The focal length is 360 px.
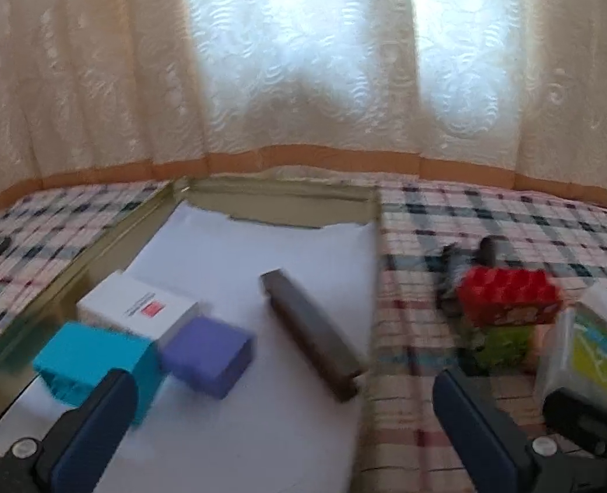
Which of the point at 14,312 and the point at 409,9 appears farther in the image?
the point at 409,9

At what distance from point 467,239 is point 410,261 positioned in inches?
3.23

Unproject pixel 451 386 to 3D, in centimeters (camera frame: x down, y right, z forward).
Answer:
(4.0, 4.4, 9.3)

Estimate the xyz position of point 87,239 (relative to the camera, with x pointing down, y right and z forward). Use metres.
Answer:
(-0.011, -0.233, 0.336)

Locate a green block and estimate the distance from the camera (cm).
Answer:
(504, 347), 17.9 cm

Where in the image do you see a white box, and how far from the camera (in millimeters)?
(140, 309), 195 millimeters

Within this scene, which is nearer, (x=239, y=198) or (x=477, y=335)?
(x=477, y=335)

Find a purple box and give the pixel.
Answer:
[210, 355]

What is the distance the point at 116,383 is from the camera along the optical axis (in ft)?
0.283

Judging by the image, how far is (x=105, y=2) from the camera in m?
0.324

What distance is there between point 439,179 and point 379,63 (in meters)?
0.176

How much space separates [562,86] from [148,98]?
21.72 inches

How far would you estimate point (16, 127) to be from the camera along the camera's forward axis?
1.343 ft

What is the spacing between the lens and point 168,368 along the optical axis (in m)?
0.176

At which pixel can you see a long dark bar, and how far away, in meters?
[312,332], 0.189 meters

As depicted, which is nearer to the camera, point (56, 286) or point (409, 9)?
point (56, 286)

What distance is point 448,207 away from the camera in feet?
1.279

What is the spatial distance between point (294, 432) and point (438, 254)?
211mm

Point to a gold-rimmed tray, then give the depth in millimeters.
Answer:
(3, 355), 144 millimeters

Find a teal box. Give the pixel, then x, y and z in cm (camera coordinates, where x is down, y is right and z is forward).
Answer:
(96,367), at (5.9, -10.2, 14.7)

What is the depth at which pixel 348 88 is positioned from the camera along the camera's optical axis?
1.312 ft

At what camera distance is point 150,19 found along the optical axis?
1.102 feet

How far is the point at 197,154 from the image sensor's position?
0.449 meters
